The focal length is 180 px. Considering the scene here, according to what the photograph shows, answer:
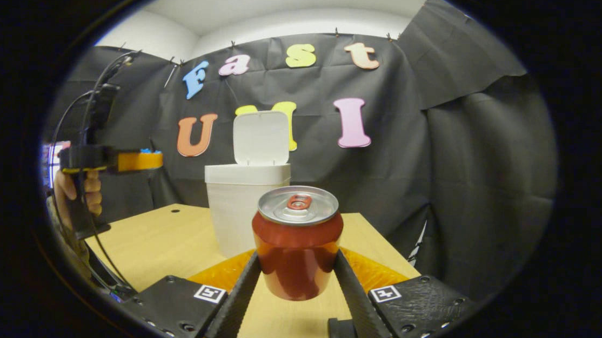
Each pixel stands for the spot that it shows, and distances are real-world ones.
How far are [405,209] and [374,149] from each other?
1.297ft

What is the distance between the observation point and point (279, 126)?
0.534m

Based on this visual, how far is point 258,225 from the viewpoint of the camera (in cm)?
10.4

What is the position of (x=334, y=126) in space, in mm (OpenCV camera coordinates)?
(167, -242, 833)

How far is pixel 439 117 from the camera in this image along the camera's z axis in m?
0.598

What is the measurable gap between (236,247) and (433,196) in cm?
89.7

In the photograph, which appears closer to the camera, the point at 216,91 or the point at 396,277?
the point at 396,277

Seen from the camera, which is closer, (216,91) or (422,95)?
(422,95)

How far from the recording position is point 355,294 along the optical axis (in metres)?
0.070

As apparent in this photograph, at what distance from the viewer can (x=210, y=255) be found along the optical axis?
0.404m

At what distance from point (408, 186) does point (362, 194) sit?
25.4cm

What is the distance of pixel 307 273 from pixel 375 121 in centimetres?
86.5

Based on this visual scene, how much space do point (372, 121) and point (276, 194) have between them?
2.710 feet

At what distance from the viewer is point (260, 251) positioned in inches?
4.16

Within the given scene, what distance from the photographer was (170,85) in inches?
36.96

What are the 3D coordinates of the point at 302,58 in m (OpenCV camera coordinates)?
(0.011, -0.807, 0.888)

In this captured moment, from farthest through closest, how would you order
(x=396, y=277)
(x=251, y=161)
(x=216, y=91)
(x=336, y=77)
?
(x=216, y=91), (x=336, y=77), (x=251, y=161), (x=396, y=277)

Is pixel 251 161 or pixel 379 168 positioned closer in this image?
pixel 251 161

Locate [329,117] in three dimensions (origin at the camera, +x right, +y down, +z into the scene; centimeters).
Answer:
(14.6, -29.8, 84.5)

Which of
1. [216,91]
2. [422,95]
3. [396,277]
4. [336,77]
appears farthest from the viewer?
[216,91]

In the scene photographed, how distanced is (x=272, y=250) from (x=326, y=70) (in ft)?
3.527

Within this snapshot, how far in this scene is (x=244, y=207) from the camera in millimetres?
375

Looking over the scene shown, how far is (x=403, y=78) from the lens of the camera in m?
0.751
